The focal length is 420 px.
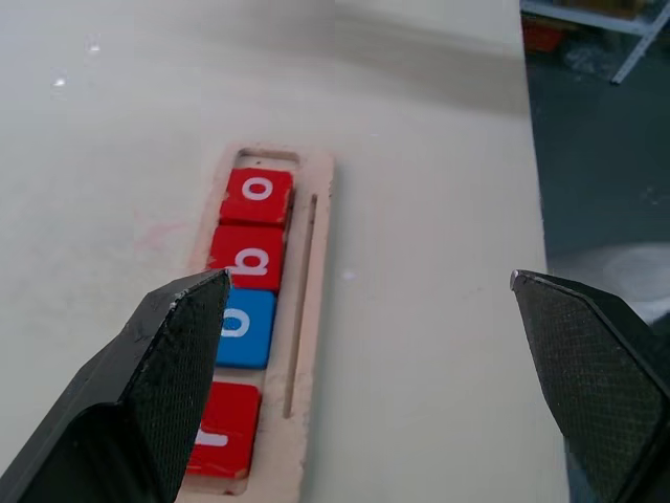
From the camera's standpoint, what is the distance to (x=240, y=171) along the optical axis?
0.210m

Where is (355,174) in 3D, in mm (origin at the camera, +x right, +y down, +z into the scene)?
(11, -43, 225)

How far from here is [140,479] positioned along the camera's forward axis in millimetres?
63

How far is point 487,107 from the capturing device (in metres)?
0.267

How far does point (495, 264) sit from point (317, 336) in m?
0.096

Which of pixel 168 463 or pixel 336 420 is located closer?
pixel 168 463

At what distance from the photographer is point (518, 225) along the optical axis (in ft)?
0.716

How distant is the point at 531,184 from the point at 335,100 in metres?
0.127

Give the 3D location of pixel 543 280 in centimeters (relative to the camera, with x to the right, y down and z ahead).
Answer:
(4.5, 0.6, 9.0)

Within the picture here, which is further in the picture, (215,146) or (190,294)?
(215,146)

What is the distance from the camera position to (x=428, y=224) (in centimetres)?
21.3

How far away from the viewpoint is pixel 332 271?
7.57 inches

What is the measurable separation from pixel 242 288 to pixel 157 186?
0.081 metres

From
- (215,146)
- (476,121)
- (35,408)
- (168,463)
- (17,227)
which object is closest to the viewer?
(168,463)

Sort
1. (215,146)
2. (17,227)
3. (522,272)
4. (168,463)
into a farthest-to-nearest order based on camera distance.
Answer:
1. (215,146)
2. (17,227)
3. (522,272)
4. (168,463)

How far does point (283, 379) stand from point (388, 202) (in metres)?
0.106

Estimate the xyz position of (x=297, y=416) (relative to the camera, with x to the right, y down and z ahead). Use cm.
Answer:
(-1.4, 6.1, 15.4)

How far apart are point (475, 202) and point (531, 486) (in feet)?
0.442

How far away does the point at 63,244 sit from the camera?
0.190 m

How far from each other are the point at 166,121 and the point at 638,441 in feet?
0.813

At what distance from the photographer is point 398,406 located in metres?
0.164

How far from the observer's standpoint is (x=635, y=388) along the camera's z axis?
62 millimetres

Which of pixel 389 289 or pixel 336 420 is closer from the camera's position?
pixel 336 420
